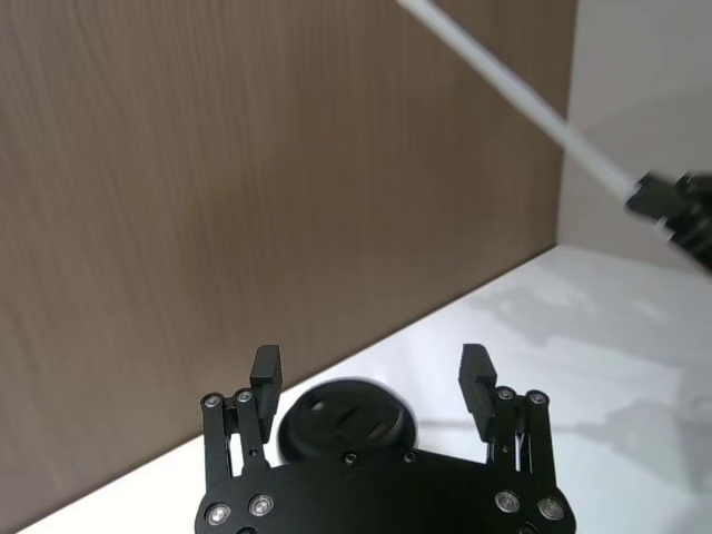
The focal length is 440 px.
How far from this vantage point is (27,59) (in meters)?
0.27

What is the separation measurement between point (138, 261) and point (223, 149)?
0.368 ft

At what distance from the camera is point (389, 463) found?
4.74 inches

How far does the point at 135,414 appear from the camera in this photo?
369mm

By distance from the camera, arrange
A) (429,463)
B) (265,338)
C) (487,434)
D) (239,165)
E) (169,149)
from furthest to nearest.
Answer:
(265,338) → (239,165) → (169,149) → (487,434) → (429,463)

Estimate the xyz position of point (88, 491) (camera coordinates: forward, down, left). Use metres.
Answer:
(0.360, 0.185, 0.222)

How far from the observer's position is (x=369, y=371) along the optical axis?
47.3cm

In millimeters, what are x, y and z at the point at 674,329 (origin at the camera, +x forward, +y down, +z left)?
(526, 73, -388)

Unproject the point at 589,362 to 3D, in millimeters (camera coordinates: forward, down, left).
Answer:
(482, 103, -259)

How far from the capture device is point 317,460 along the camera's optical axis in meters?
0.12

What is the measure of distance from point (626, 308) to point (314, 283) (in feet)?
1.40

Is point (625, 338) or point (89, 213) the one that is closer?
point (89, 213)

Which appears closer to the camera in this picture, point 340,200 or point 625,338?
point 340,200

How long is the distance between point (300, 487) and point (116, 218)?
280 millimetres

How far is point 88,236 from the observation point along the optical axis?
312mm

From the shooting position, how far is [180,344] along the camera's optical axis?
0.38 m

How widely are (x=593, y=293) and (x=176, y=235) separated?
56.5 centimetres

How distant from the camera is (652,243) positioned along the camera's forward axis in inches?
26.70

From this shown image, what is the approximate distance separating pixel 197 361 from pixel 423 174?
12.84 inches

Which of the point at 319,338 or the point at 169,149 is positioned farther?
the point at 319,338

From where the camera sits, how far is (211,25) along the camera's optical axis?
32.8 centimetres

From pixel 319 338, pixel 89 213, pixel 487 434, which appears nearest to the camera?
pixel 487 434

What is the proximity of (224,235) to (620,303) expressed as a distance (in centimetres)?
52.9
